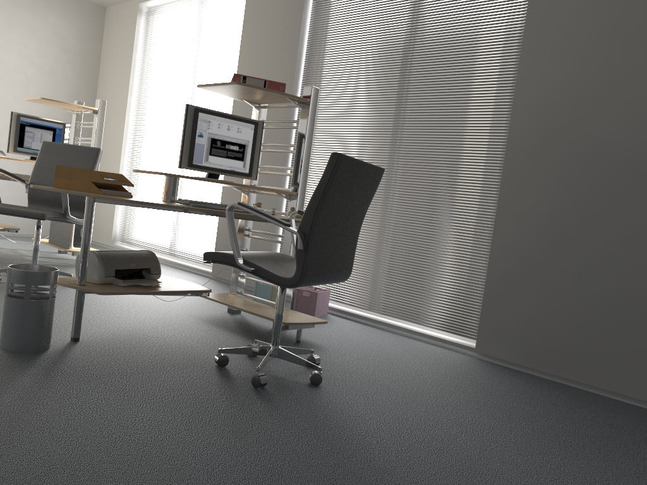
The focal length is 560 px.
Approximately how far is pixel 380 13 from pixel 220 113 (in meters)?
1.74

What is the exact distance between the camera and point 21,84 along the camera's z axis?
654 cm

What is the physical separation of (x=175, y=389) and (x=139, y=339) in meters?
0.77

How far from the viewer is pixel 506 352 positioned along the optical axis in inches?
137

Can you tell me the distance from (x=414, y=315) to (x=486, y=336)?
1.95 ft

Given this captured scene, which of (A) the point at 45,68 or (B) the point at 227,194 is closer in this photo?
(B) the point at 227,194

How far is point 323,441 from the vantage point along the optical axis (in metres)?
1.97

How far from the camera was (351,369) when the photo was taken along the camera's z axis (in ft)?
9.57

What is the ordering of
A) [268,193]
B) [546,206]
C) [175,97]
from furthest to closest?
[175,97]
[268,193]
[546,206]

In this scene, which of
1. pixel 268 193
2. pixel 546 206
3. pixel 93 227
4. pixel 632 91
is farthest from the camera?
pixel 93 227

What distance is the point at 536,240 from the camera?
3395 mm

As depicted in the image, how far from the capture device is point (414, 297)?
13.2 feet

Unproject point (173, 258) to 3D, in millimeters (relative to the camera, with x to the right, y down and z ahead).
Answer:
(-1646, 177, 6148)

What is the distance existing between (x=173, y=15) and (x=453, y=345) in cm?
480

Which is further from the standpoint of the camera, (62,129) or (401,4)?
(62,129)

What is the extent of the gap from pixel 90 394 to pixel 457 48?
3177 millimetres

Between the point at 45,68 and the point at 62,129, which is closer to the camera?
the point at 62,129

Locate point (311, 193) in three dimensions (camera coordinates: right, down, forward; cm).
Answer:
(-10, -41, 474)

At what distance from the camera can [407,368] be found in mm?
3094

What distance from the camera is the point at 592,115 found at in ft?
10.6

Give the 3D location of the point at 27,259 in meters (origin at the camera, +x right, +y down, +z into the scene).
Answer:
(-2.67, 0.16, 5.06)

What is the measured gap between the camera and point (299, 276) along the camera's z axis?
2.37 meters

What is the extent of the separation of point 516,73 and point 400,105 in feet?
2.89
